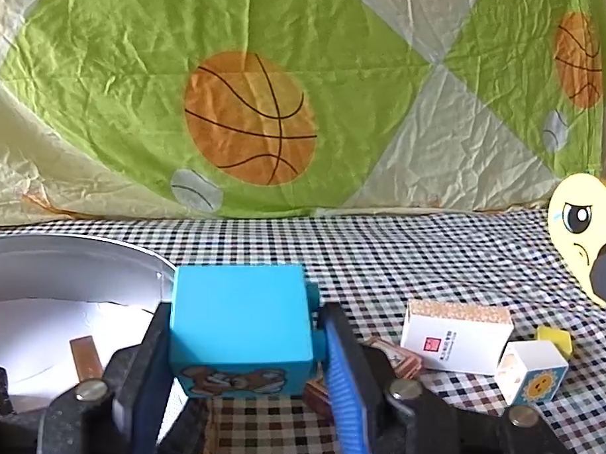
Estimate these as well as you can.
Q: Which side edge, left or right, could the small white cube near column 530, row 375 reach only after the longer sideways trip?
A: left
Q: To place a cup beside the small white cube near column 530, row 375 on the side away from the blue plastic cube block near column 239, row 321, should it go left or right of the small white cube near column 530, row 375 in the image?
A: right
Q: If the blue plastic cube block near column 239, row 321 and the small white cube near column 530, row 375 swapped places, would the blue plastic cube block near column 239, row 321 end up closer to the camera than it is now?
A: no
Q: If the small white cube near column 530, row 375 and the blue plastic cube block near column 239, row 321 swapped places, would the small white cube near column 530, row 375 look bigger to the camera afterward?
A: yes
